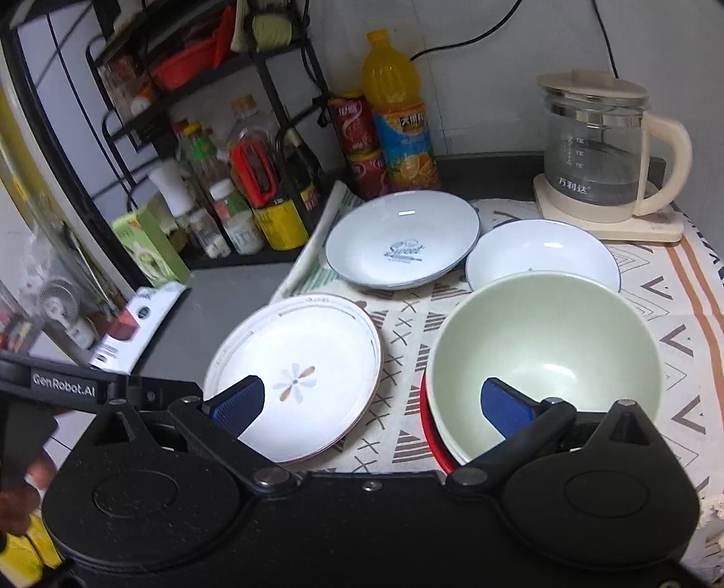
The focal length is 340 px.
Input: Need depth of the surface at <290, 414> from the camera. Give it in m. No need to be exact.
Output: ~0.32 m
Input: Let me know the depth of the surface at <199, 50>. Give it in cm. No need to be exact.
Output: ~32 cm
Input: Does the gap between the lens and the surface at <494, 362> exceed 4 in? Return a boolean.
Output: true
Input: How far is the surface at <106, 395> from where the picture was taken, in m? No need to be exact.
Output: ~0.12 m
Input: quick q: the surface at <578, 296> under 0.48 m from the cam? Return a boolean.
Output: true
